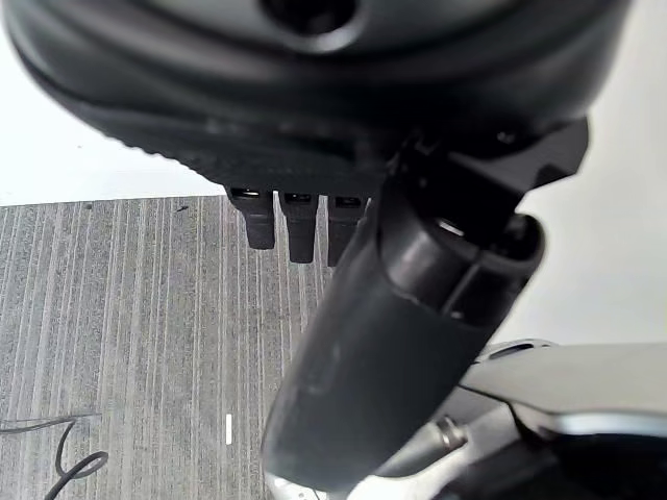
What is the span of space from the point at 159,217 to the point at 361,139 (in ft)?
2.66

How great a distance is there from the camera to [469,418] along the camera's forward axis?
0.280 ft

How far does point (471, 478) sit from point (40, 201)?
986 millimetres

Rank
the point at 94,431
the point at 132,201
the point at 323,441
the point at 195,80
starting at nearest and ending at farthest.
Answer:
the point at 195,80
the point at 323,441
the point at 94,431
the point at 132,201

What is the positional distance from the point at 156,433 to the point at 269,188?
2.339 feet

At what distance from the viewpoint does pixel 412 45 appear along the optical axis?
42mm

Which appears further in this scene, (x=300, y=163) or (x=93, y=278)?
(x=93, y=278)

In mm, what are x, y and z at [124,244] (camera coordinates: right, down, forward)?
(-499, -39, 716)

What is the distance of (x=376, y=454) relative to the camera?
0.258 ft

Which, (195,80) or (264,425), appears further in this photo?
(264,425)

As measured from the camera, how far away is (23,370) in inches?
25.06

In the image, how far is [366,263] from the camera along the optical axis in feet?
0.18

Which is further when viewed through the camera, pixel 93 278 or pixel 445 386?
pixel 93 278

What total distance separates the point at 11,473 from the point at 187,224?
572mm

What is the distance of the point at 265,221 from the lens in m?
0.13

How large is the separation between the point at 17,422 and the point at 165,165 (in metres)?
0.58

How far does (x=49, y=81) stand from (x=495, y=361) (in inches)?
5.55

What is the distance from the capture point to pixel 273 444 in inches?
3.43

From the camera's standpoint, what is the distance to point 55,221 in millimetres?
726

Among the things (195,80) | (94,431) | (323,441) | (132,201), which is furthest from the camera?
(132,201)

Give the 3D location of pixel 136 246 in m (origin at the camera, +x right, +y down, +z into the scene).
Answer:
(-0.472, -0.034, 0.715)

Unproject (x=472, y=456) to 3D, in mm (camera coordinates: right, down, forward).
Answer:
(32, 50, 82)

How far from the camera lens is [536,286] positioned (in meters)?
0.35
